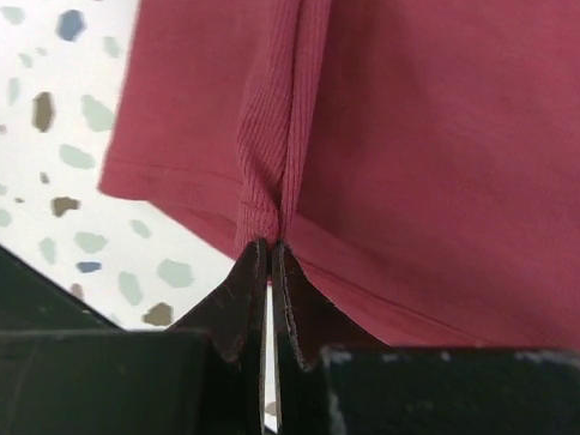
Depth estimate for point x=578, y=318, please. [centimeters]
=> 15.8 cm
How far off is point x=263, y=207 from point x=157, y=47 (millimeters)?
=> 80 mm
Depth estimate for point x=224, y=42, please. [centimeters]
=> 16.7 cm
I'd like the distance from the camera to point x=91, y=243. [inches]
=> 9.3 in
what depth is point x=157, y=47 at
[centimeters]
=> 17.6 cm
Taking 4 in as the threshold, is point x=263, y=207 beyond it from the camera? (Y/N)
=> Y
